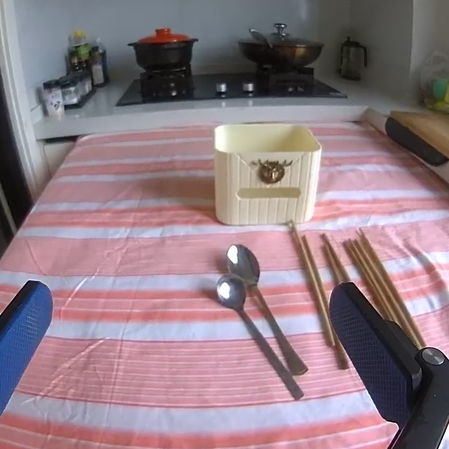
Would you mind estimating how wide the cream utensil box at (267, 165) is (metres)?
0.156
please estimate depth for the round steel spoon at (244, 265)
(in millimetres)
417
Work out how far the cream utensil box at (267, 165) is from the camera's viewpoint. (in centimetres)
46.1
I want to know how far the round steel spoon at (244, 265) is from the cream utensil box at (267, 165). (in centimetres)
14.4
